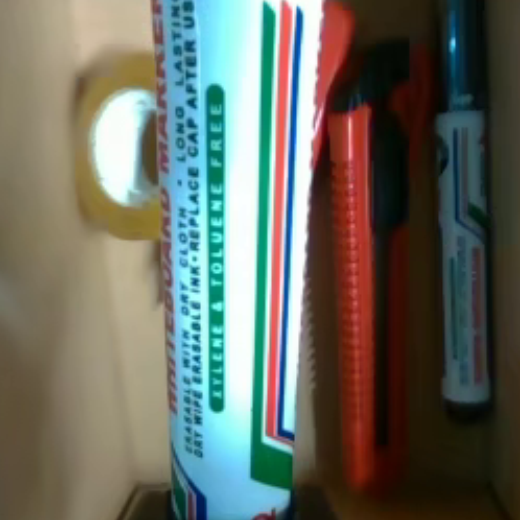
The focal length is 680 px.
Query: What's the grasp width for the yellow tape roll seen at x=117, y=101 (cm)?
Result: Around 2.1 centimeters across.
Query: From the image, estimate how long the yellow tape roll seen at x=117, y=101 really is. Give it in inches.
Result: Estimated 2.3 inches.
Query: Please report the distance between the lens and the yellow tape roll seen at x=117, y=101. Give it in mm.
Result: Somewhere near 215 millimeters.
